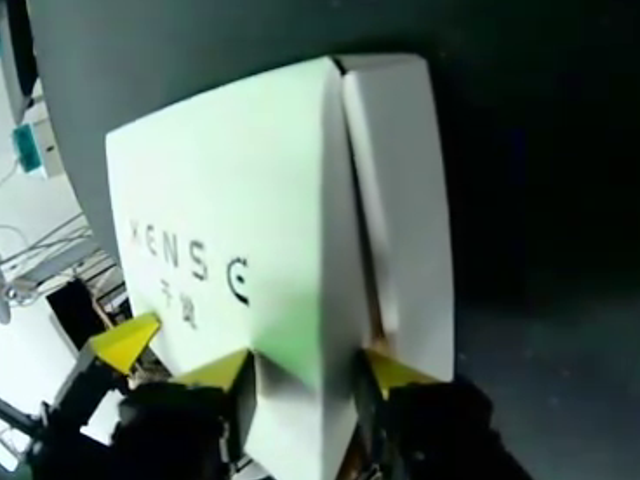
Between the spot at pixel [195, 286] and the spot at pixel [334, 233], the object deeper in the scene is the spot at pixel [195, 286].
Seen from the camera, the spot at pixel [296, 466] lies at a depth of eleven centimetres.
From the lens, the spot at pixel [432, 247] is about ten centimetres away.
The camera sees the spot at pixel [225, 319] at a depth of twelve centimetres.
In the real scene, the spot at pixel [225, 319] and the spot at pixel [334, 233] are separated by six centimetres, point to point.
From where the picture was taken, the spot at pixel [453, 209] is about twelve centimetres away.
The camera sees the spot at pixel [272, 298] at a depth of ten centimetres.
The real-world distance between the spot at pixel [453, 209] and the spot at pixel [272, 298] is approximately seven centimetres.
